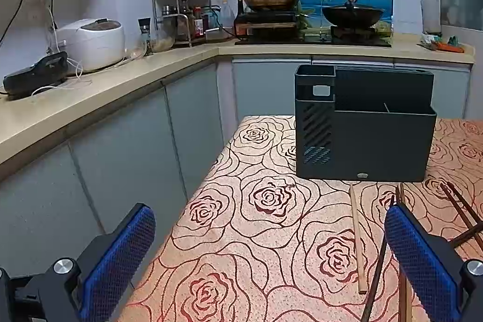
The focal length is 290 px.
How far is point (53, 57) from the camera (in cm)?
74.4
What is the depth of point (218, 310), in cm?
22.7
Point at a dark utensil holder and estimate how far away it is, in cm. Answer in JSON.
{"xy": [365, 124], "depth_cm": 38.5}
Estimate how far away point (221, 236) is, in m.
0.326
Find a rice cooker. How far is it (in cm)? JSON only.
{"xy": [94, 44], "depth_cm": 90.4}
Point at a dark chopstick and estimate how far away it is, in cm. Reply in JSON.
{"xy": [378, 269], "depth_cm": 26.0}
